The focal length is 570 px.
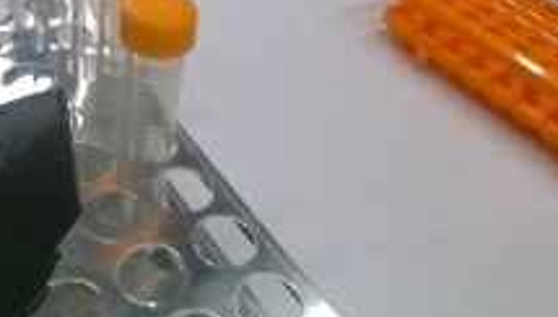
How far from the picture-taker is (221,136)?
1.024ft

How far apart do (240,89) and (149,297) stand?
8.29 inches

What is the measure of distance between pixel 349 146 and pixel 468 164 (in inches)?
3.00

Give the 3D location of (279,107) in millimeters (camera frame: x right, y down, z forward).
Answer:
(0, -31, 343)

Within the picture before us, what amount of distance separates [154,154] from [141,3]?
0.175 feet

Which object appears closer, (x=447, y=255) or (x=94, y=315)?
(x=94, y=315)

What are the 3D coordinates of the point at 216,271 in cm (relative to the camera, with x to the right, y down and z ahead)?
(-1.7, 3.1, 16.3)

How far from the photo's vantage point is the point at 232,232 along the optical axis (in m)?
0.175

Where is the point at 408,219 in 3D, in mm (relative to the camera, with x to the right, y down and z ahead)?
(68, 31, 298)

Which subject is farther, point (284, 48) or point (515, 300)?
point (284, 48)

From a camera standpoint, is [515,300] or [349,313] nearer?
[349,313]

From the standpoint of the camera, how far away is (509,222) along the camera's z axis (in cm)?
31.5

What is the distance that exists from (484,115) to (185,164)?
263 mm

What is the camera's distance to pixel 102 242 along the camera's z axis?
0.528ft

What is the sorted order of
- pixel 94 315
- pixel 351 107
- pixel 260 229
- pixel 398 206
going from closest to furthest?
1. pixel 94 315
2. pixel 260 229
3. pixel 398 206
4. pixel 351 107

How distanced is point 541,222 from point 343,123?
0.126 metres

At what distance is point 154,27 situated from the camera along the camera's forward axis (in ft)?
0.503

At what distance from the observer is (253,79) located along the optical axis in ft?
1.174

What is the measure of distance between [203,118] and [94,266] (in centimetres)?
17.4

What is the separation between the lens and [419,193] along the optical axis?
31.6 centimetres

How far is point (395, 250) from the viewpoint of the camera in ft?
0.925

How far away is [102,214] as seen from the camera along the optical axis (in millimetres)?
168

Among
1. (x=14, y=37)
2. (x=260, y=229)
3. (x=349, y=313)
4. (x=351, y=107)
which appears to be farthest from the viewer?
(x=351, y=107)
